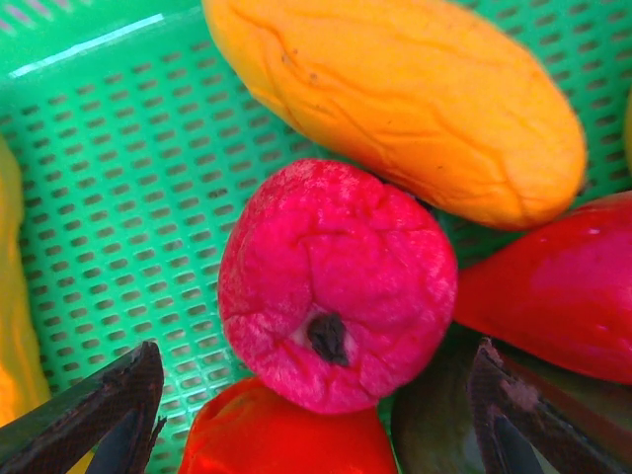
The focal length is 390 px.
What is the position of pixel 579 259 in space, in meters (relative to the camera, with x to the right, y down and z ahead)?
(0.065, 0.006, 0.095)

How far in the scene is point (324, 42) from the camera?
0.096 meters

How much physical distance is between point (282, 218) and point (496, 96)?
0.194 feet

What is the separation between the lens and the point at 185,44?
138mm

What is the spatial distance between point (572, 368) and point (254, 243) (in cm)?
8.9

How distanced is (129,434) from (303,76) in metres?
0.092

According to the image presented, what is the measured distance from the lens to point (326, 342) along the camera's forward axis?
8.9 centimetres

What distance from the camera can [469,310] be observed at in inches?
4.54

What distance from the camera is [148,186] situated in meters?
0.145

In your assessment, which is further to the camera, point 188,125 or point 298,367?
point 188,125

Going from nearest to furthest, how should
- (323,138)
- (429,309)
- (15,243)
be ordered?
(429,309) → (323,138) → (15,243)

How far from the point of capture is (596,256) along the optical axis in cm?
9.2

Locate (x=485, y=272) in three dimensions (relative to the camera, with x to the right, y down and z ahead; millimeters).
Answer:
(51, 11, 115)

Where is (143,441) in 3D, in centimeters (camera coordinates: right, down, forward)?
(-3.8, 4.6, 8.6)

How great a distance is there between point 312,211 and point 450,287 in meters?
0.037

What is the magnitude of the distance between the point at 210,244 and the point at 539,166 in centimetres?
11.0

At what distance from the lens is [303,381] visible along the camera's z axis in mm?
92

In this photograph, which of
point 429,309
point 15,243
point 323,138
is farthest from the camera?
point 15,243

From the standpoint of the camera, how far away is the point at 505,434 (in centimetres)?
7.9

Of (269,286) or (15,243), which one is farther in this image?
(15,243)

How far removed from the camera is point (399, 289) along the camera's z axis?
0.284 feet

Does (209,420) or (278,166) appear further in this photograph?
(278,166)

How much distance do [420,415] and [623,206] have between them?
7.8 centimetres
